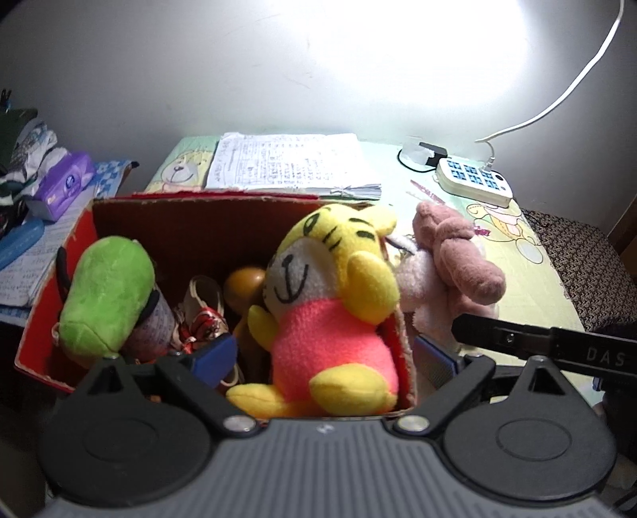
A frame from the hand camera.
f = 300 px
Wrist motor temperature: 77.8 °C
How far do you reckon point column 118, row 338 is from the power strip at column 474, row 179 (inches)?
25
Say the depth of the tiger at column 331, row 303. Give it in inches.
8
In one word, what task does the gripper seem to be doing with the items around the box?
Tidying
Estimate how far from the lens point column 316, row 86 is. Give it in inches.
21
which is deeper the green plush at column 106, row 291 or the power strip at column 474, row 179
power strip
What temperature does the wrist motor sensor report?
77.8 °C
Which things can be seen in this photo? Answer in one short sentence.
There are soft toys, an open red box, a notebook with handwriting, a white power strip, a purple packet and a black gripper.
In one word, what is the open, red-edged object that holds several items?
Box
